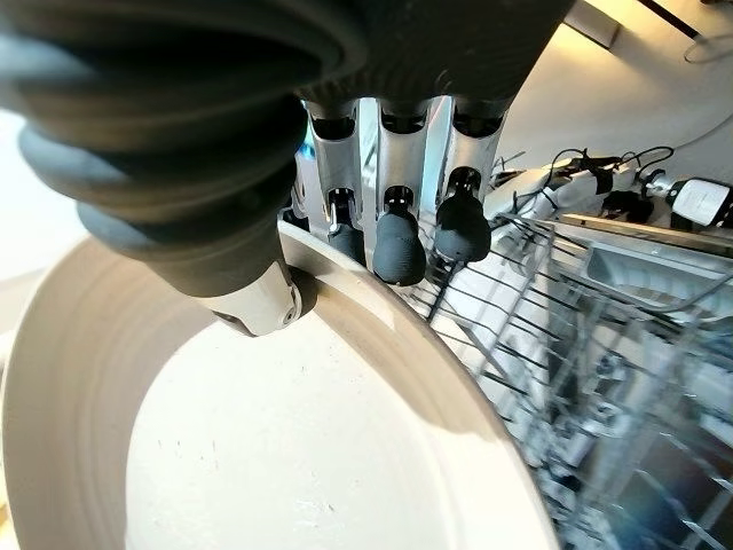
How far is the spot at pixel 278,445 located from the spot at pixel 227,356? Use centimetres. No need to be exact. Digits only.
4
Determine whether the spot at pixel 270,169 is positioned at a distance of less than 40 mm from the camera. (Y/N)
N.
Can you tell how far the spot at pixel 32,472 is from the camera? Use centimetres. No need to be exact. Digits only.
16
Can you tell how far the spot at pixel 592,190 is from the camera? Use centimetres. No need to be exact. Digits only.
87
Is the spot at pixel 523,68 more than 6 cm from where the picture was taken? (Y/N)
Y.
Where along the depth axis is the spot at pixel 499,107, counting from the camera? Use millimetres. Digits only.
111
